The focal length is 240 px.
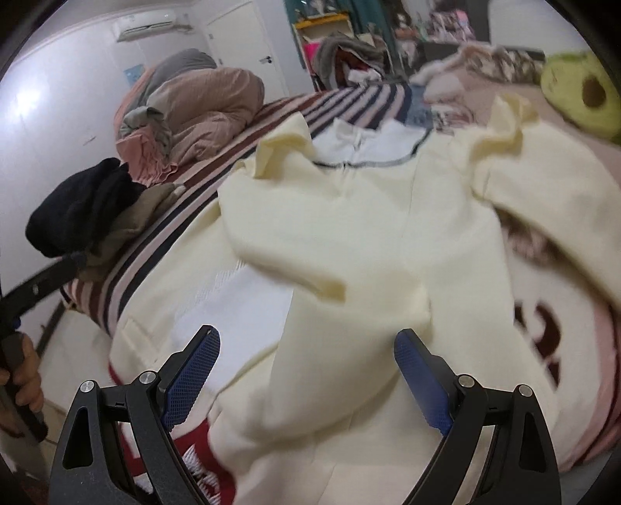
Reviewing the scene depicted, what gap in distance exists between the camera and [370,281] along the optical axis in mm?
155

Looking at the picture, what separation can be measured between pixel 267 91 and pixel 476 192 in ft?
11.105

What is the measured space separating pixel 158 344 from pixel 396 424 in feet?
0.699

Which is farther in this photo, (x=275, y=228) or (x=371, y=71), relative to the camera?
(x=371, y=71)

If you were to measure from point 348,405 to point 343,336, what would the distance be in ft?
0.133

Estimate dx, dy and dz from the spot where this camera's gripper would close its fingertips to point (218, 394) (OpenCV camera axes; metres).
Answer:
(-0.063, 0.056, 0.015)

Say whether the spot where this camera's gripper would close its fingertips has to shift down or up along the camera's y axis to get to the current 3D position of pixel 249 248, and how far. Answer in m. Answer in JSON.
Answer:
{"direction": "up", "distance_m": 0.051}

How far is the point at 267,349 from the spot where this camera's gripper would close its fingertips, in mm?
47

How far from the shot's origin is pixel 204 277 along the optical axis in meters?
0.232

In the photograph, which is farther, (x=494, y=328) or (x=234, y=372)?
(x=234, y=372)

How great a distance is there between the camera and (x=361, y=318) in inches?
4.76

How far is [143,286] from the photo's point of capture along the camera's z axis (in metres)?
0.246

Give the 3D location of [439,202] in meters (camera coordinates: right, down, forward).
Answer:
(0.127, -0.058, 0.196)

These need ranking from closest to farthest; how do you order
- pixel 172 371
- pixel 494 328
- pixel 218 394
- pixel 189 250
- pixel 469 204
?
pixel 172 371, pixel 494 328, pixel 218 394, pixel 469 204, pixel 189 250

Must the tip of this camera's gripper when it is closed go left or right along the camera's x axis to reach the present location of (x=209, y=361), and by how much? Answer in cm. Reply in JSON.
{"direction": "left", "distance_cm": 4.4}

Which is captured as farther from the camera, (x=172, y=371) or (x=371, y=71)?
(x=371, y=71)

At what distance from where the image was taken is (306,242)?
19.5cm

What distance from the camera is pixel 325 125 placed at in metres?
0.562

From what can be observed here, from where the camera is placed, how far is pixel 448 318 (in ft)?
0.441

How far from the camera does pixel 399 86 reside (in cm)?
86.6

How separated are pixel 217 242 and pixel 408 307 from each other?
217 millimetres

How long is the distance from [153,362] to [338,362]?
183 mm

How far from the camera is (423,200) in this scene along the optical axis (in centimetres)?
21.1

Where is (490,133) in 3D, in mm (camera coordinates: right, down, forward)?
(214, -151, 182)

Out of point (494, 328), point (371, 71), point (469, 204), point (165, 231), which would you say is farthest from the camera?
point (371, 71)

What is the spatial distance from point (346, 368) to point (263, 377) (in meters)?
0.064

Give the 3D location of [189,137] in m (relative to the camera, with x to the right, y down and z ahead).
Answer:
(-0.358, -0.393, 0.604)
